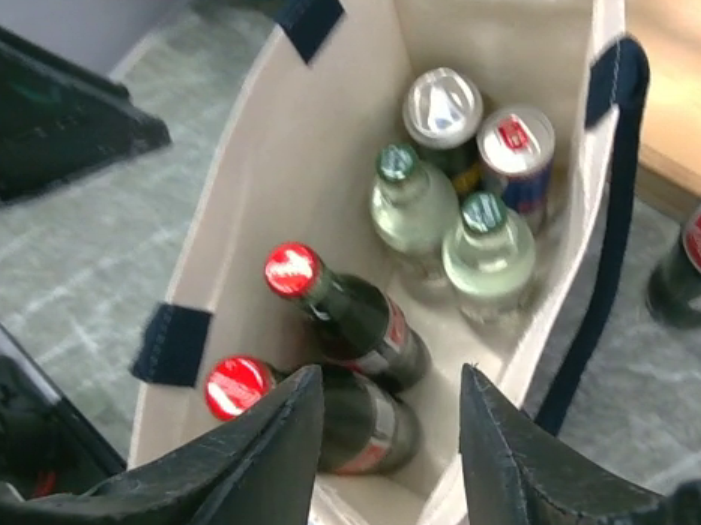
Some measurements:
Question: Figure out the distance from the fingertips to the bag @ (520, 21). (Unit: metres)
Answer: 0.287

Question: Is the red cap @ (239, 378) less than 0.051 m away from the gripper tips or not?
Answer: no

